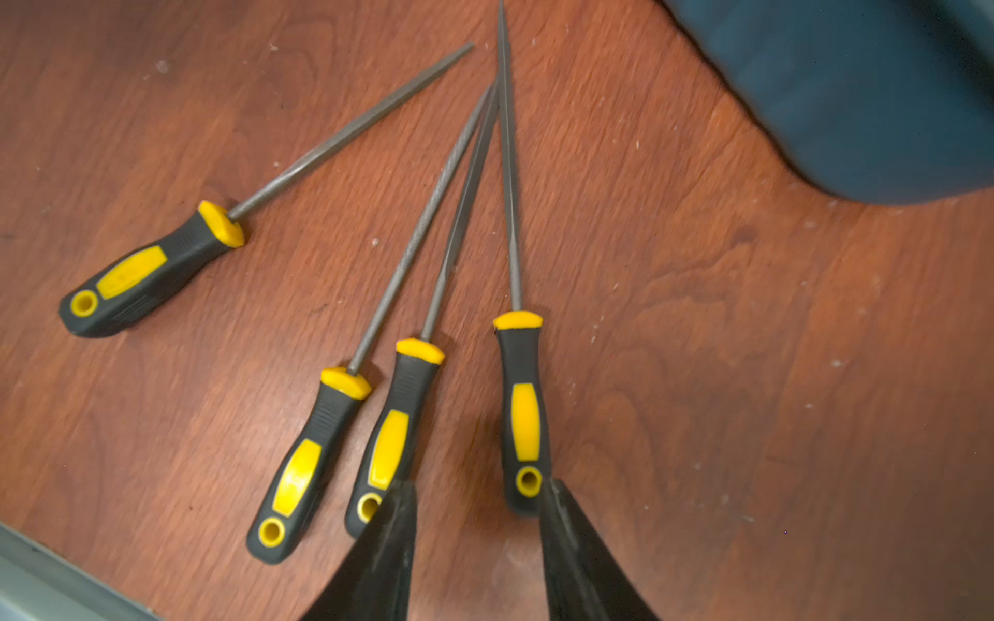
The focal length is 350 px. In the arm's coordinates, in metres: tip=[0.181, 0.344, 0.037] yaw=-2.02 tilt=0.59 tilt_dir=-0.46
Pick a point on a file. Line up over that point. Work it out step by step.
File: at (522, 419)
Where the gripper would land: (487, 471)
Offset right in the image ≈ 0.011 m
Offset up in the image ≈ 0.019 m
Image right, in the arm's axes = (cos(yaw), sin(yaw)) = (cos(-2.02), sin(-2.02)) = (-0.434, -0.901)
Image up, in the arm's axes = (-sin(yaw), cos(yaw)) = (0.901, -0.434)
Move = offset right · image right + offset up · image up = 0.011 · (-0.434, -0.901) + 0.019 · (0.901, -0.434) = (0.012, -0.018) m
Target = tip + move = (0.181, 0.344) + (0.012, -0.018) = (0.193, 0.326) m
Distance to move = √(0.012² + (-0.018)²) = 0.022 m
Lined up before the move (within 0.02 m)? 0.022 ≥ 0.02, so no
